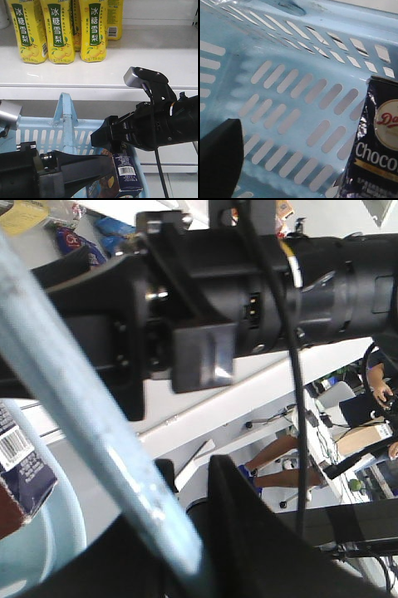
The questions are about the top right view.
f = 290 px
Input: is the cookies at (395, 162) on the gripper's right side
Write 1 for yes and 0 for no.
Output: 1
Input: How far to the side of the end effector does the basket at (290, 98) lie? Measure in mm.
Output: Left: 47 millimeters.
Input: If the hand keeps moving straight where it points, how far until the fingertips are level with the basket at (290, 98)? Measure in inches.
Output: Approx. 8.5 inches.
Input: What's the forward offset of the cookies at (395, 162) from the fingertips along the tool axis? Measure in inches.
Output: Approx. 1.1 inches.
